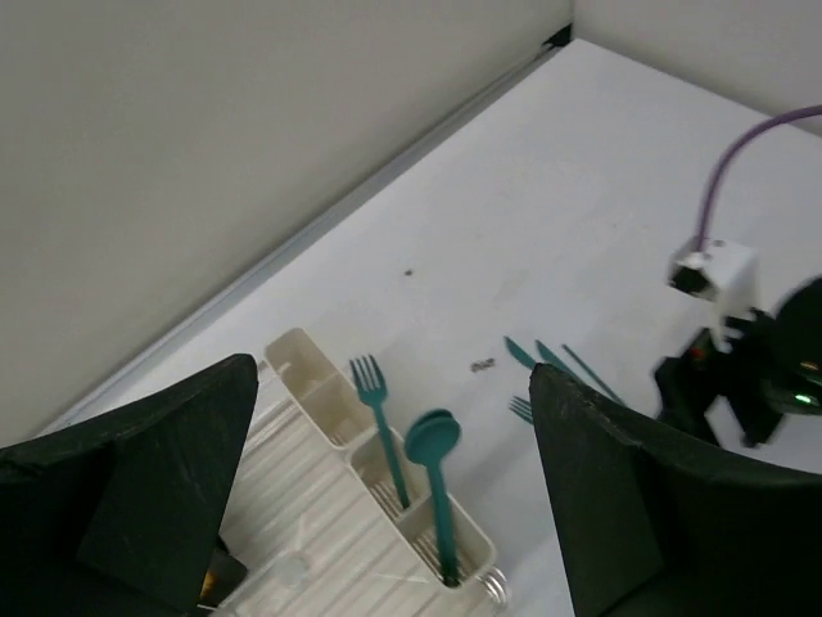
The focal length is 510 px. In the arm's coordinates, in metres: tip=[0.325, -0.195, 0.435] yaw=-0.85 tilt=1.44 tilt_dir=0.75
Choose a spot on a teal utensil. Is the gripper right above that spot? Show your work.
Teal utensil: pixel (432, 437)
Spot straight below the gripper: (468, 519)
Error right in the image ≈ -0.018 m
Error up in the image ≈ 0.043 m
Image right, in the arm's axes = (cos(yaw), sin(yaw)) = (cos(-0.85), sin(-0.85)) = (0.660, -0.751)
Image up, in the arm's axes = (-sin(yaw), cos(yaw)) = (0.751, 0.660)
Move = error right × image right + error up × image up = -0.018 × (0.660, -0.751) + 0.043 × (0.751, 0.660) = (0.020, 0.042) m
New position = tip + move = (0.325, -0.195) + (0.020, 0.042) = (0.345, -0.153) m
Length of the move = √(0.020² + 0.042²) = 0.047 m
Lined up (within 0.02 m)? 0.047 ≥ 0.02, so no
